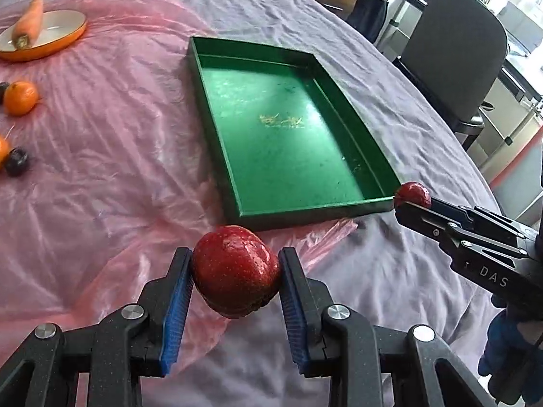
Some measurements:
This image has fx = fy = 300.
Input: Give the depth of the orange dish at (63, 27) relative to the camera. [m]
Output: 0.406 metres
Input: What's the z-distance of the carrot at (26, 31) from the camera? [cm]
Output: 33.1 centimetres
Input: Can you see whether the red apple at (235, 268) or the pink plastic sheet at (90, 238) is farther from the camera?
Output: the pink plastic sheet
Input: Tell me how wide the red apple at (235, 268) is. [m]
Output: 0.030 metres
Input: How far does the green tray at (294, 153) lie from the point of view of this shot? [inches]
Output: 13.7 inches
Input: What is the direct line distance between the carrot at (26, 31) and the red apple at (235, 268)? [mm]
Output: 470 millimetres
